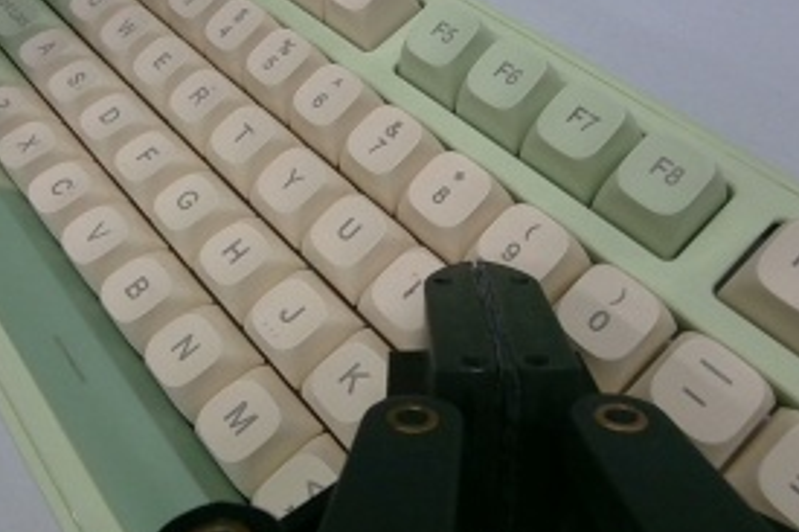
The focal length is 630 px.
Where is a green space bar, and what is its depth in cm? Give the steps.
Location: (149, 466)
Endpoints: (37, 383), (117, 335)
Span in pixels = √((117 - 37)² + (383 - 335)²) = 93 px
Physical span ≈ 1.8 cm
Distance from the camera = focal length × physical span / span in pixels = 630 × 1.8 / 93 = 12.2 cm
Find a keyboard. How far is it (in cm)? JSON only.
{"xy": [228, 126], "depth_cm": 14.4}
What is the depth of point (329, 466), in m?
0.106
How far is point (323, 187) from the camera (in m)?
0.130
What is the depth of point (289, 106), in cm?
14.5
